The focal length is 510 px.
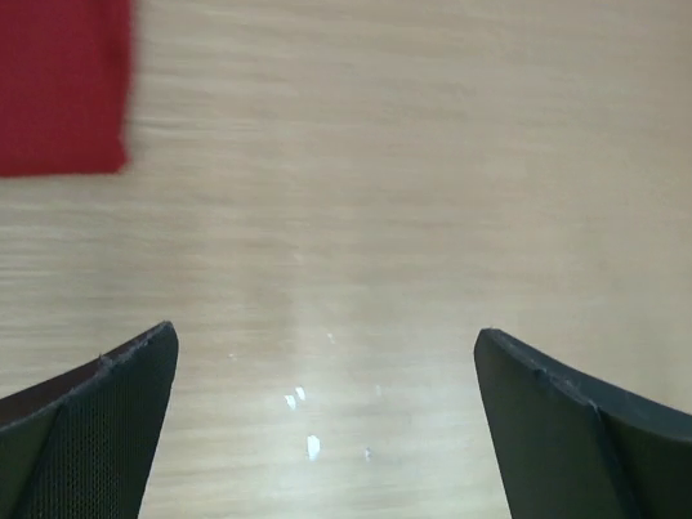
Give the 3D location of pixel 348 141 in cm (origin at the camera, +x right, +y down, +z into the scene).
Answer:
(0.2, -10.4, 44.7)

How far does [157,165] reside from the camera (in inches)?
16.16

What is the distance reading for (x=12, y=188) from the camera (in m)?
0.385

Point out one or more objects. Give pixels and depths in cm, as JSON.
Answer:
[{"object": "red tee", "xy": [25, 66], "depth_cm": 38.3}]

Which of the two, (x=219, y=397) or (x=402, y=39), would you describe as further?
(x=402, y=39)

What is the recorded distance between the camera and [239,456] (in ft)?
1.297

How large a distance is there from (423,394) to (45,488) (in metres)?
0.382

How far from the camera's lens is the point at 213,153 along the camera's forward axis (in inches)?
16.58

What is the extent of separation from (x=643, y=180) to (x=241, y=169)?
0.396m

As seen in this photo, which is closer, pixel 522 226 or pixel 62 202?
pixel 62 202

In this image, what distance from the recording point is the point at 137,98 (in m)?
0.414

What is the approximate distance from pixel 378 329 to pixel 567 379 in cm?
33.5

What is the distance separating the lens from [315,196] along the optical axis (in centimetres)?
43.5

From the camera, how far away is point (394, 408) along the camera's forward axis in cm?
42.7

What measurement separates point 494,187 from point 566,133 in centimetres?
9.9

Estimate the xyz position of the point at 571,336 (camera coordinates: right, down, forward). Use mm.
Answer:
(211, 72, 471)

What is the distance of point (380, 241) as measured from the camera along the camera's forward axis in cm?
44.3

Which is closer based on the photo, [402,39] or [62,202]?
[62,202]
